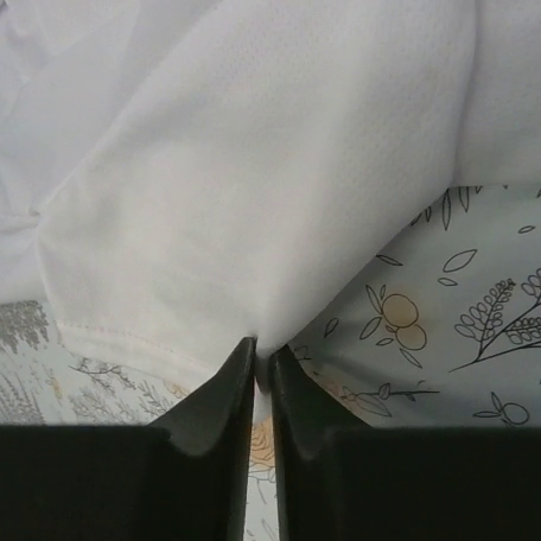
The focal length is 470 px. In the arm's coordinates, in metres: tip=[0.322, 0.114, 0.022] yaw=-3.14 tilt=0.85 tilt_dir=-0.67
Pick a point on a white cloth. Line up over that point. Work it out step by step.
White cloth: at (203, 163)
Spot straight below the gripper: (283, 335)
Error right in the picture ≈ -0.015 m
Error up in the picture ≈ 0.056 m
Picture right, in the arm's axes = (cos(yaw), sin(yaw)) = (cos(-3.14), sin(-3.14)) = (-1.000, -0.002)
Picture up, in the arm's axes = (-sin(yaw), cos(yaw)) = (0.002, -1.000)
Move = error right * picture right + error up * picture up = -0.015 * (-1.000, -0.002) + 0.056 * (0.002, -1.000) = (0.015, -0.056) m
New position = tip + move = (0.322, 0.114) + (0.015, -0.056) = (0.337, 0.058) m
Length of the move = sqrt(0.015^2 + (-0.056)^2) = 0.058 m
Already lined up (within 0.02 m)? 0.058 >= 0.02, so no
